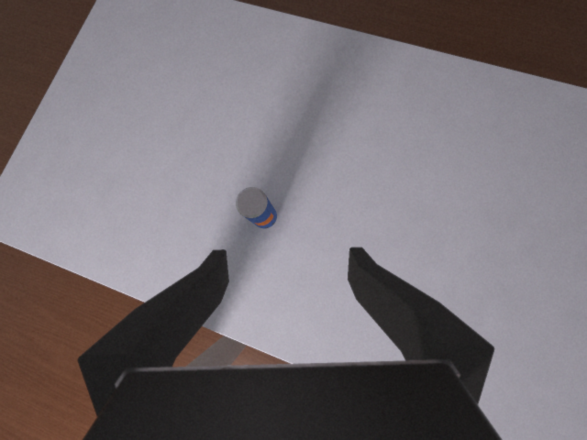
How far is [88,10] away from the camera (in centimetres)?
146.4

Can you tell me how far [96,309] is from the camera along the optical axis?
1.177 meters

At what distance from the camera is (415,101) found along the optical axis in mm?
582

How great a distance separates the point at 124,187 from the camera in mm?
593

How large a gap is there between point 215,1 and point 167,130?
363 mm

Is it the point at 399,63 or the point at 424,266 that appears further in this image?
the point at 399,63

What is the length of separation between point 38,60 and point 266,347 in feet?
6.469

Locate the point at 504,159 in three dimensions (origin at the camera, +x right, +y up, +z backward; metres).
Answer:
(0.442, 0.127, -0.547)

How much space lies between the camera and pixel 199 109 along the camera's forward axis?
61.4 centimetres

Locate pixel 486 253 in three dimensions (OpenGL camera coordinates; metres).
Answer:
(0.382, -0.066, -0.518)

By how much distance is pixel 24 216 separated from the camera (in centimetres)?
59.7

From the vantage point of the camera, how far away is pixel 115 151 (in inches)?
24.01

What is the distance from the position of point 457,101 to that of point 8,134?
2.011 metres

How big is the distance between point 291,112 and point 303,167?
0.444ft

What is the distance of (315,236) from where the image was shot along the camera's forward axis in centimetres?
54.6

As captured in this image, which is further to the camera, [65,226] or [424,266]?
[65,226]

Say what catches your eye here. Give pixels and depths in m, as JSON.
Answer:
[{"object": "can", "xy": [256, 207], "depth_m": 0.426}]
